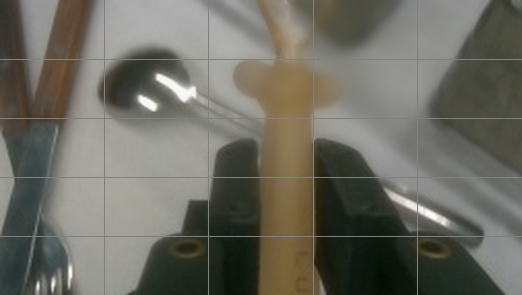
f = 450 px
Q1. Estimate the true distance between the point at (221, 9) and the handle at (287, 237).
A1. Around 6.8 inches

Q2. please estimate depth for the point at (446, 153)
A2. Around 7.7 inches

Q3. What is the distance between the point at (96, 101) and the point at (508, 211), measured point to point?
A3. Around 7.4 inches

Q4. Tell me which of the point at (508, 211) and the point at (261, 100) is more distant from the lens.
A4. The point at (508, 211)

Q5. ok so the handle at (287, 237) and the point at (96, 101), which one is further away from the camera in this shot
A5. The point at (96, 101)

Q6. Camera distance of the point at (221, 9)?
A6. Around 9.0 inches

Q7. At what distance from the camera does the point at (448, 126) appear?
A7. Around 7.9 inches

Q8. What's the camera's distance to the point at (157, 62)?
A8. Around 8.1 inches

